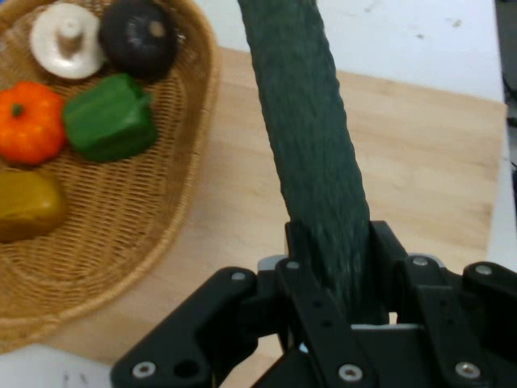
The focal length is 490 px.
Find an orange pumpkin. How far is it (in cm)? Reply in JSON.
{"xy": [31, 122], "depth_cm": 46.6}
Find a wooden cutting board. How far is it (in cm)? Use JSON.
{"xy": [420, 162], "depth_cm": 49.6}
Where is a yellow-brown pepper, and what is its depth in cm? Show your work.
Position in the image: (28, 204)
Edges: (34, 170), (34, 237)
Apparent size = 237 - 170 = 67 px
Actual size ≈ 6.4 cm
Distance = focal length · actual size / apparent size = 490 · 6.4 / 67 = 46.8 cm
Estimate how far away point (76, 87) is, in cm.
54.4
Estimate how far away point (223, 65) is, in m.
0.552
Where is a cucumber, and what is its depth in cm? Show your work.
Position in the image: (311, 154)
Edges: (276, 169), (354, 151)
Apparent size = √((354 - 276)² + (169 - 151)²) = 80 px
Actual size ≈ 3.2 cm
Distance = focal length · actual size / apparent size = 490 · 3.2 / 80 = 19.6 cm
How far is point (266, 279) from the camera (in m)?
0.153
